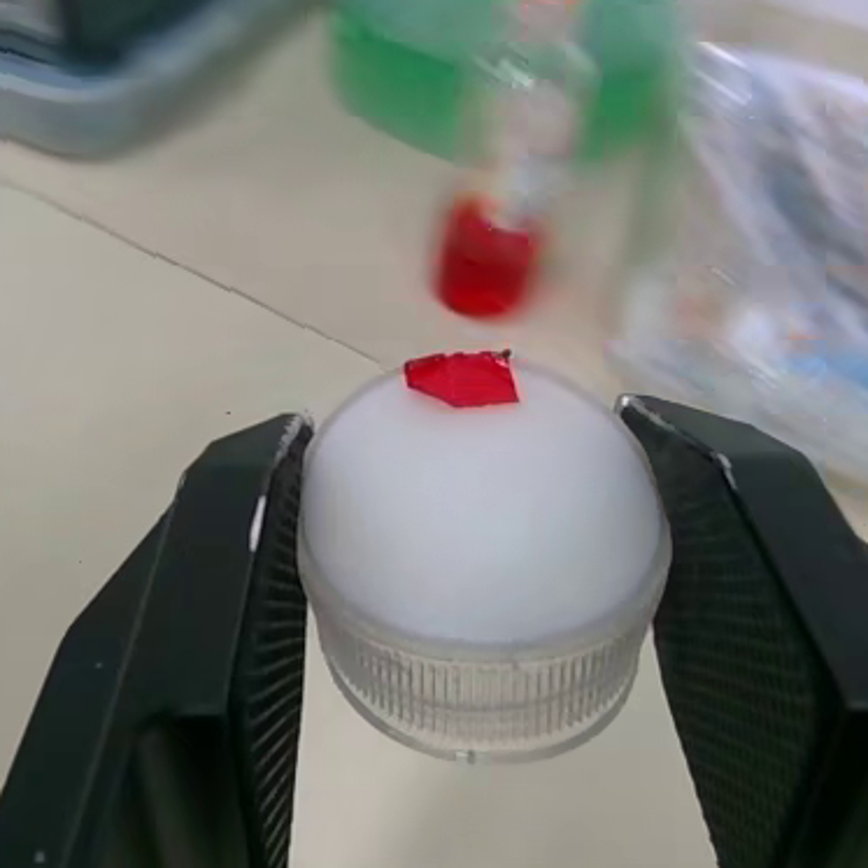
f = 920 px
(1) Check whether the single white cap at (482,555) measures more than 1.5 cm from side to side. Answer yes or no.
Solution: Yes
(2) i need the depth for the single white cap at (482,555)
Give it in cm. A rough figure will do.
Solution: 8 cm
